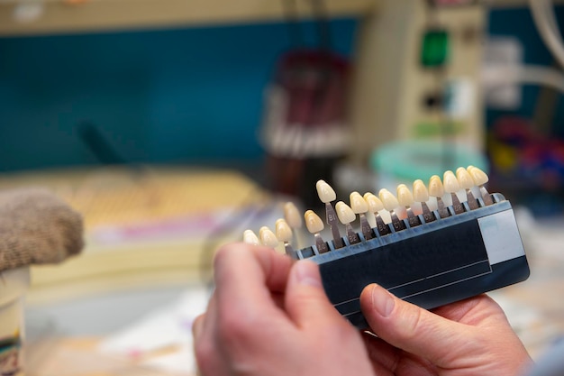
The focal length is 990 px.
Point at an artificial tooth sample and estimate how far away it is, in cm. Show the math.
Pixel: (330, 210)
Opposite edges: (322, 180), (340, 247)
Span in the image = √((340 - 322)² + (247 - 180)²) = 69 px
Actual span ≈ 3.7 cm
Distance from the camera = focal length × actual span / span in the image = 990 × 3.7 / 69 = 53.1 cm
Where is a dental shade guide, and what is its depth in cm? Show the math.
Pixel: (416, 244)
Opposite edges: (243, 236), (519, 236)
Span in the image = 519 - 243 = 276 px
Actual span ≈ 15.2 cm
Distance from the camera = focal length × actual span / span in the image = 990 × 15.2 / 276 = 54.5 cm
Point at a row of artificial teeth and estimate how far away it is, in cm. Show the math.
Pixel: (378, 209)
Opposite edges: (243, 240), (486, 180)
Span in the image = √((486 - 243)² + (240 - 180)²) = 250 px
Actual span ≈ 13.9 cm
Distance from the camera = focal length × actual span / span in the image = 990 × 13.9 / 250 = 55.0 cm
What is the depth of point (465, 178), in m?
0.55
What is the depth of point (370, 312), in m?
0.52
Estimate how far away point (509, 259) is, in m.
0.55
